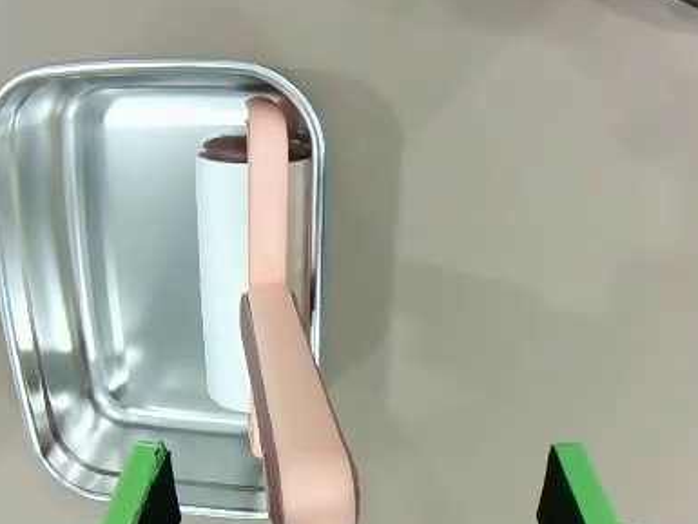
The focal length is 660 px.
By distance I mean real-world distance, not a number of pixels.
distance from the point at (336, 285) to the point at (234, 171): 8.1 centimetres
deeper of the point at (15, 285) and the point at (191, 457): the point at (191, 457)
the point at (590, 403) distance to camera: 30.0 centimetres
